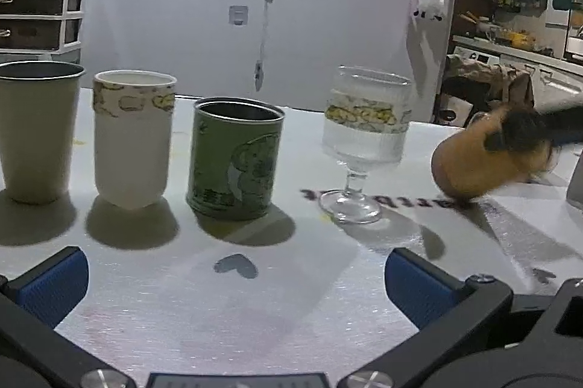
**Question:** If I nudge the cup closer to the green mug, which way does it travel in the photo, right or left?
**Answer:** Right.

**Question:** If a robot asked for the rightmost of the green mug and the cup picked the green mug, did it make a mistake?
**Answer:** No.

